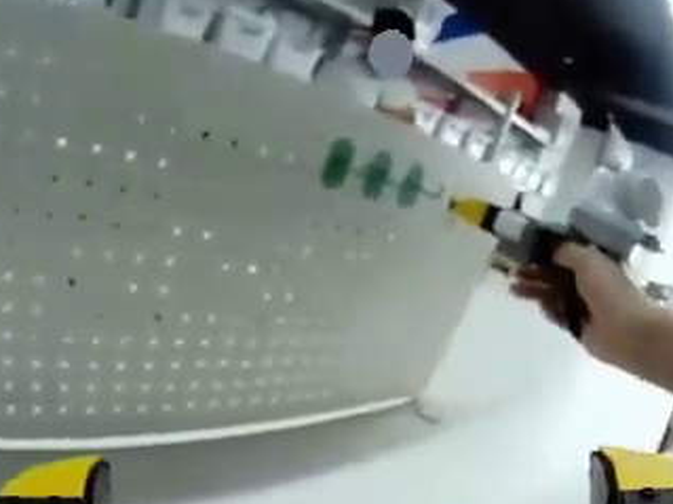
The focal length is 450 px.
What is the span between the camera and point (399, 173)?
0.446m

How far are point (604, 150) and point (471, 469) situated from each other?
1.910 m

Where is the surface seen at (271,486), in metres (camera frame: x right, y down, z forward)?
(-0.068, 0.239, 0.411)

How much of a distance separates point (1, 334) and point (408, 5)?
10.149 feet

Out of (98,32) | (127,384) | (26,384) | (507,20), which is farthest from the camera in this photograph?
(507,20)

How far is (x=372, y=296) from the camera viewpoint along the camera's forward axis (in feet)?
1.647

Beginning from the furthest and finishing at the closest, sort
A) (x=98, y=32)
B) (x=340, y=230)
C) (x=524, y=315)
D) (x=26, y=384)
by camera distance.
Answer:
(x=524, y=315), (x=340, y=230), (x=26, y=384), (x=98, y=32)

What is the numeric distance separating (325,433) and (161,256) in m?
0.319

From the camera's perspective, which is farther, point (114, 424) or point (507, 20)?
point (507, 20)

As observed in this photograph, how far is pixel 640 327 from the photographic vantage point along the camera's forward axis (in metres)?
0.270

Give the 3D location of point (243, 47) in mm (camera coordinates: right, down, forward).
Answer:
(-466, -1016, 2040)

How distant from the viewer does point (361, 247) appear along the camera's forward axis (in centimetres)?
45.9

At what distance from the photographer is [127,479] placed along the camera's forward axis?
13.56 inches

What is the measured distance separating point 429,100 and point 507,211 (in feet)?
11.121

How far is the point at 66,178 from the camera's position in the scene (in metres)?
0.265

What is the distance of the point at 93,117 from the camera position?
25.9cm

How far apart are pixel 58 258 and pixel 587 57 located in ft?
14.888

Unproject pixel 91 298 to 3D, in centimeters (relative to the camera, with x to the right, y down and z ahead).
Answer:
(-19.0, 3.6, 31.1)

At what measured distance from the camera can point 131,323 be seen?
1.120 feet

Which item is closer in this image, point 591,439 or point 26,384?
point 26,384

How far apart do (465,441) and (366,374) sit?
0.649 ft

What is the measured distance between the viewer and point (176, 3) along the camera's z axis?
69.96 inches

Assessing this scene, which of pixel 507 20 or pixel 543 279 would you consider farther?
pixel 507 20
